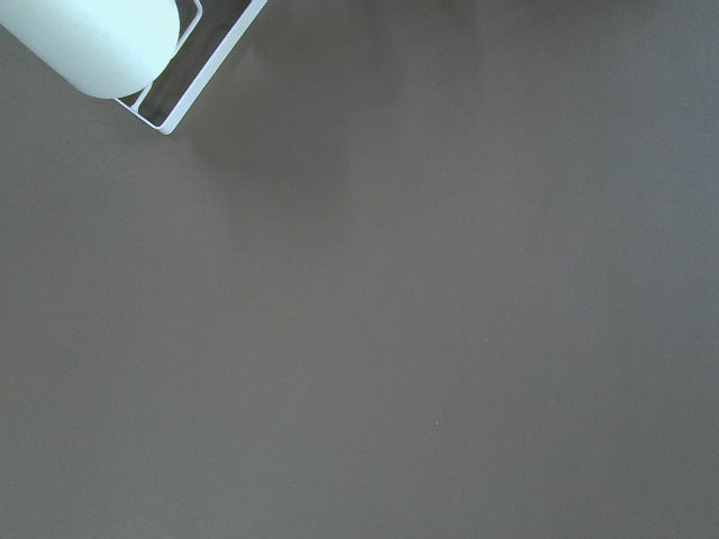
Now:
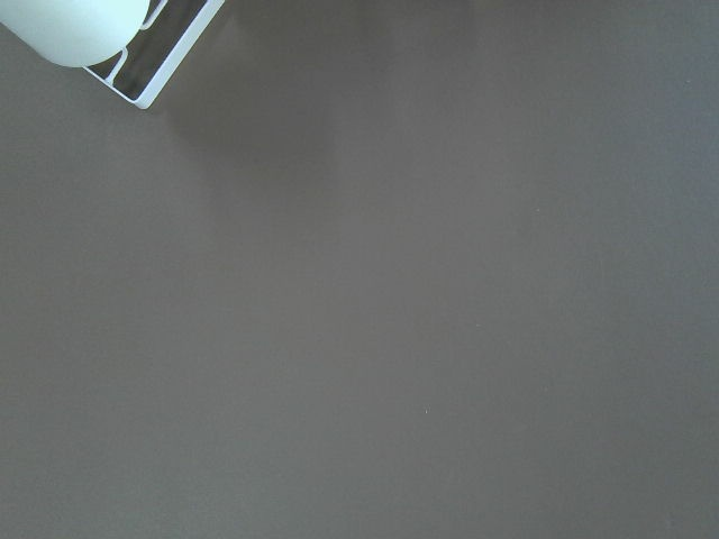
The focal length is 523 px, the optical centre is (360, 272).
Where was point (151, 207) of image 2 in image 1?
[173, 227]
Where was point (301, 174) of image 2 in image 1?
[316, 195]
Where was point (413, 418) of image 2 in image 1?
[425, 429]
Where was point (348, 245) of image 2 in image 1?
[361, 263]
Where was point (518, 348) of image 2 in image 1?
[526, 361]
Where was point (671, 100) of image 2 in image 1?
[670, 122]
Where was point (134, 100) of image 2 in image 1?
[158, 126]
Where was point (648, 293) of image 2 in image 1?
[651, 308]
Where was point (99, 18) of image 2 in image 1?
[131, 54]
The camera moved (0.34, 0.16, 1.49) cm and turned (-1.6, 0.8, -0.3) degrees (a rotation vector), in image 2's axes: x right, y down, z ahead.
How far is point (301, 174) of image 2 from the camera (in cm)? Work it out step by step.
Same point in image 1: (316, 195)
Lens distortion: small
Corrected for the turn = (316, 195) rotated by (1.6, -0.8, 0.3) degrees = (309, 180)
Parallax in x = 309 - 301 = 8 px, too small to triangulate
Estimated depth: about 34.4 cm
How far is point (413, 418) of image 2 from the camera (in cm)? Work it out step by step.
Same point in image 1: (425, 429)
Lens distortion: small
Corrected for the turn = (425, 429) rotated by (1.6, -0.8, 0.3) degrees = (416, 413)
Parallax in y = 413 - 418 = -5 px, too small to triangulate
Estimated depth: about 33.8 cm
